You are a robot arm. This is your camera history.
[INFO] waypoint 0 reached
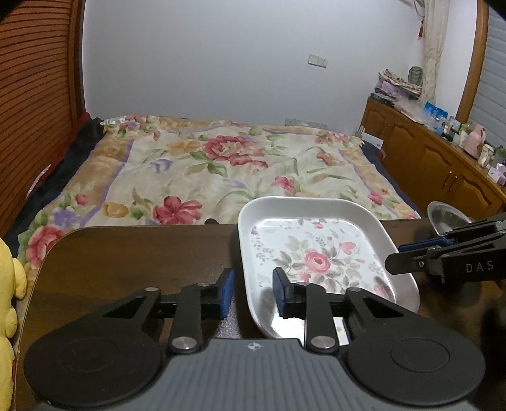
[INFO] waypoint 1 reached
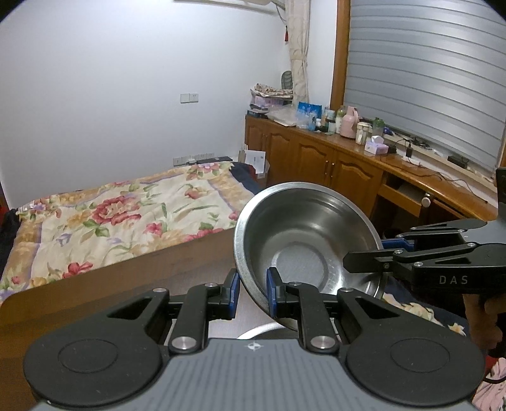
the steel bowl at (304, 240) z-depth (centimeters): 20.9
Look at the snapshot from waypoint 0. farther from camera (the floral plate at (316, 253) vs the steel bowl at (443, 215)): steel bowl
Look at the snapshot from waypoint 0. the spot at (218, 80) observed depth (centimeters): 152.7
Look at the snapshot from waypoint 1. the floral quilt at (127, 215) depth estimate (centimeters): 94.9
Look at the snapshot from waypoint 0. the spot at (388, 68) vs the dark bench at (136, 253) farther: spot at (388, 68)
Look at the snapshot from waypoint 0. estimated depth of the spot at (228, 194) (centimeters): 67.4
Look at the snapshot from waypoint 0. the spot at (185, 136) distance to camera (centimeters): 94.6
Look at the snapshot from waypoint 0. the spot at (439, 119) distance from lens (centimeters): 117.6
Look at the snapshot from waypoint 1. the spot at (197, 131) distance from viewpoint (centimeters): 197.1
